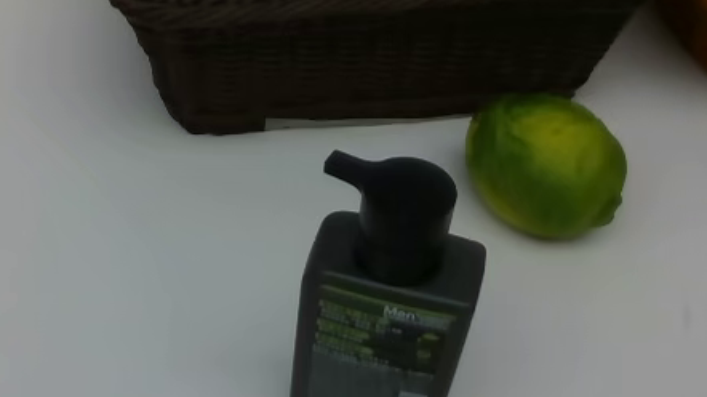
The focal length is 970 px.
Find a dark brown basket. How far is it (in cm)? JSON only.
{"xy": [279, 0], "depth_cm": 45.6}
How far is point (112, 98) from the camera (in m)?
0.56
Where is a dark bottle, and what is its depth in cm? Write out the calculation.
Position in the image: (392, 285)
Edges: (302, 282), (472, 315)
Span in pixels = √((472 − 302)² + (315 − 282)²) = 173 px
True span ≈ 6.1 cm
Distance from the camera = focal length × true span ÷ span in pixels = 970 × 6.1 ÷ 173 = 34.2 cm
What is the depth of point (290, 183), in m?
0.52
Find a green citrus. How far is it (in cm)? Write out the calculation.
Position in the image: (549, 168)
Edges: (546, 95), (546, 237)
Span in pixels = 237 − 95 = 142 px
True span ≈ 7.0 cm
Distance from the camera = focal length × true span ÷ span in pixels = 970 × 7.0 ÷ 142 = 47.8 cm
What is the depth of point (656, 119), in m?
0.55
